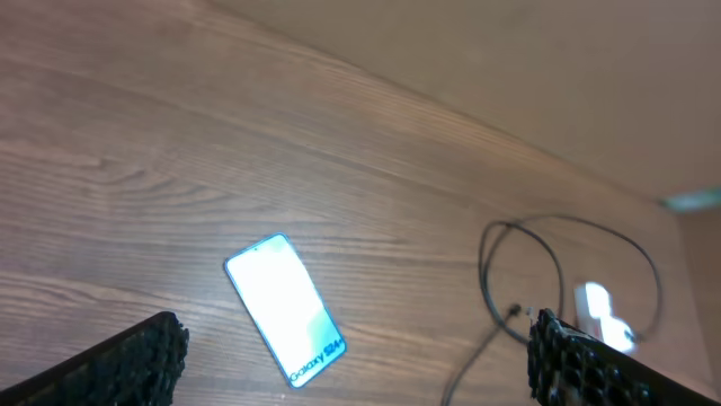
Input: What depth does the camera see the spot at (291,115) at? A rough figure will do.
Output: approximately 50 cm
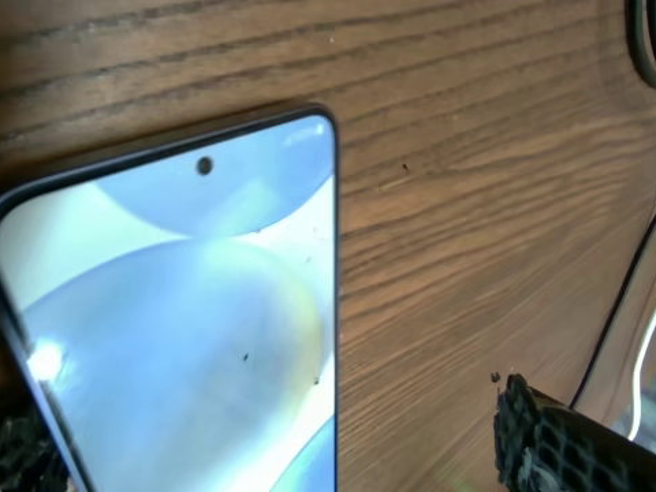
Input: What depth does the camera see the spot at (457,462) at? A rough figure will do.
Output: approximately 27 cm
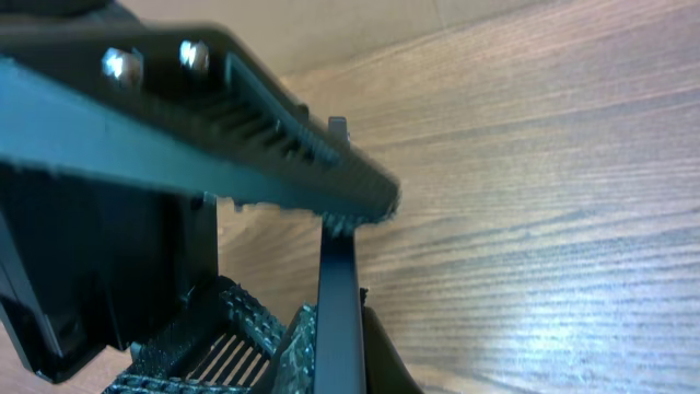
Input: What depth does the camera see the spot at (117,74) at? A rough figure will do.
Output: approximately 7 cm
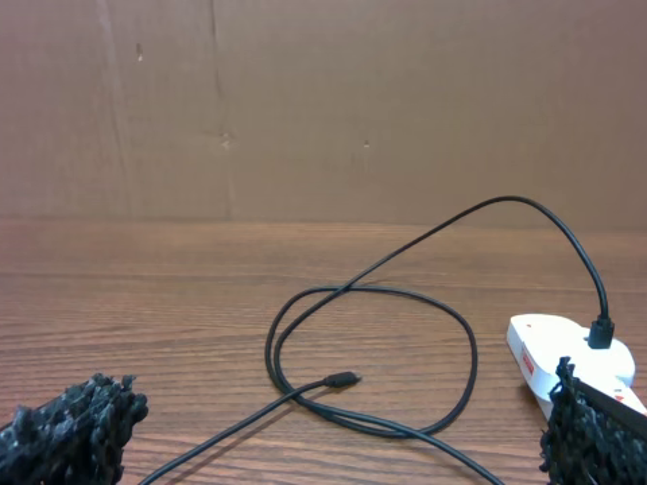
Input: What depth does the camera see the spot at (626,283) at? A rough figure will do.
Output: approximately 48 cm
